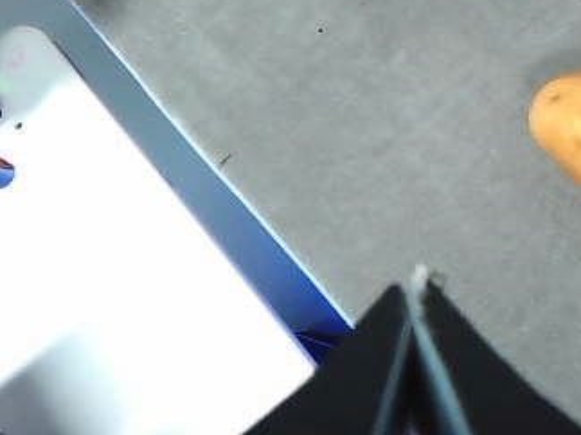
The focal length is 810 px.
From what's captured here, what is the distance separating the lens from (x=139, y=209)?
0.54 meters

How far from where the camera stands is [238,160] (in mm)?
533

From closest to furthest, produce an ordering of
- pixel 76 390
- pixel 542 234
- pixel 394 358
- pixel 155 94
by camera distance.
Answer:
pixel 394 358, pixel 542 234, pixel 76 390, pixel 155 94

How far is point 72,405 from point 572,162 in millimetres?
323

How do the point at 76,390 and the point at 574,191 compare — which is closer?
the point at 574,191

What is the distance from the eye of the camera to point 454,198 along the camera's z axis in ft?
1.57

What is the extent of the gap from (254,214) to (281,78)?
0.10 meters

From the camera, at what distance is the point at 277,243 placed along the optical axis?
1.680 ft

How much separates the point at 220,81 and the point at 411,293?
45.0cm

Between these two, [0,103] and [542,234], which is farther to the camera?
[0,103]

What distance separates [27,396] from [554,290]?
1.042ft

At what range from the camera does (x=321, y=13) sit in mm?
549

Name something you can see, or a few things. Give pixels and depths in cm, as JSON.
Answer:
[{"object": "white stand", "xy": [62, 292], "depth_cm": 54.0}]

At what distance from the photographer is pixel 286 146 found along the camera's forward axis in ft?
1.72

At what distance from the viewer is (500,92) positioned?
488 mm

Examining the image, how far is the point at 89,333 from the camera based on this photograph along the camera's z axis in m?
0.53

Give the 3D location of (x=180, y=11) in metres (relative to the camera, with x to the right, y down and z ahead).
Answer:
(-0.078, -0.147, 0.586)

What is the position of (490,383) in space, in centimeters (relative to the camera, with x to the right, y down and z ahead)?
(2.3, 2.0, 9.4)
